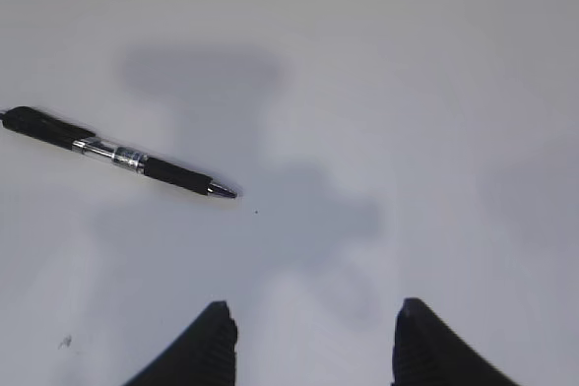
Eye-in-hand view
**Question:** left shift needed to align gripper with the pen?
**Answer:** Yes.

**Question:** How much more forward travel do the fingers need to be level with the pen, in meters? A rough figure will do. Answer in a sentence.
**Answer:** Along where the gripper points, the separation between its tips and the pen is 0.18 m.

